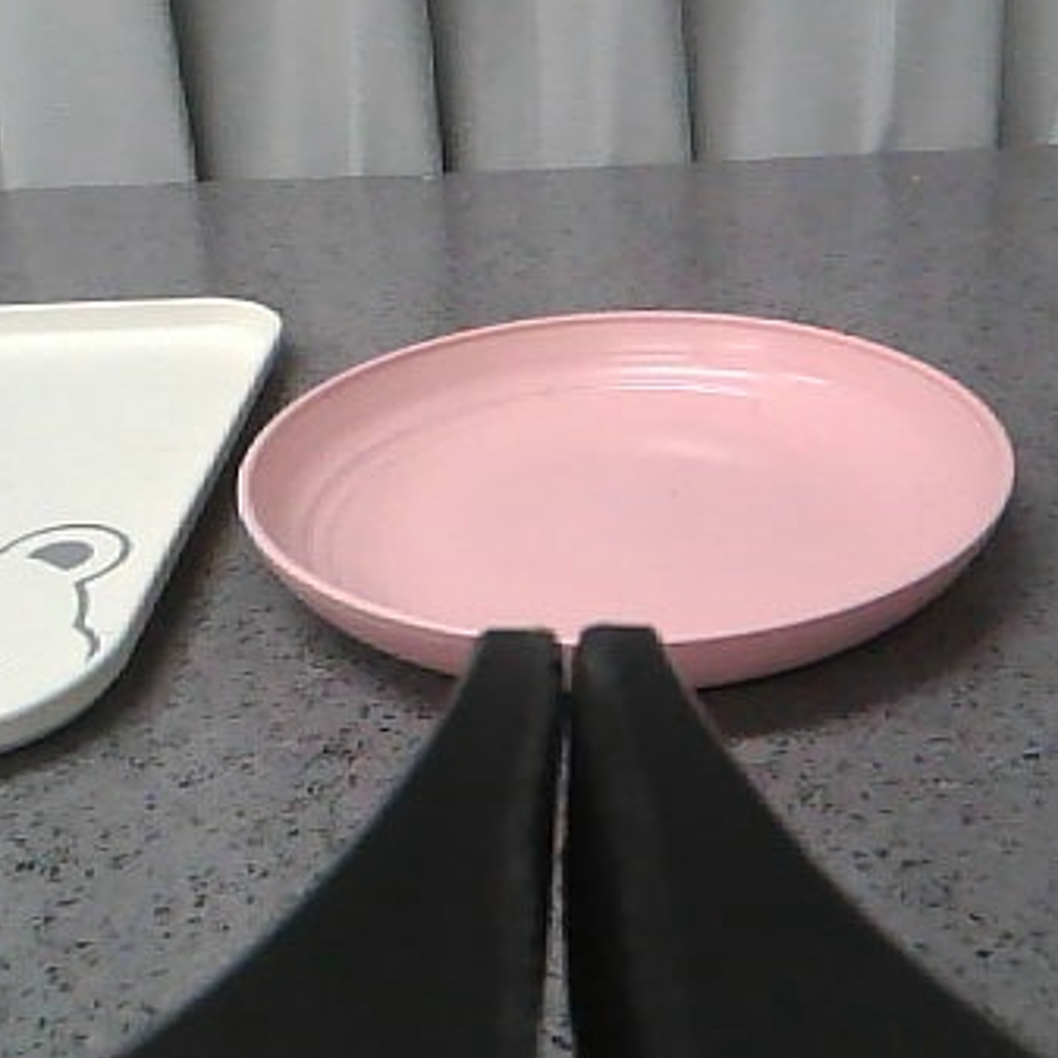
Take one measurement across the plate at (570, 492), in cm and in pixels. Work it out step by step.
Actual size ≈ 18.9 cm
Endpoints: (239, 478), (998, 511)
Apparent size = √((998 - 239)² + (511 - 478)²) = 760 px
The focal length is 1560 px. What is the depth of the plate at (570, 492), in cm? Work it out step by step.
Distance = focal length × actual size / apparent size = 1560 × 18.9 / 760 = 38.8 cm
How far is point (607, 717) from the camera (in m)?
0.100
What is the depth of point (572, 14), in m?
0.784
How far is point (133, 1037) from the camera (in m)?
0.265
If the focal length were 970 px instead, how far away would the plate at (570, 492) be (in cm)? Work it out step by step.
Distance = focal length × actual size / apparent size = 970 × 18.9 / 760 = 24.1 cm
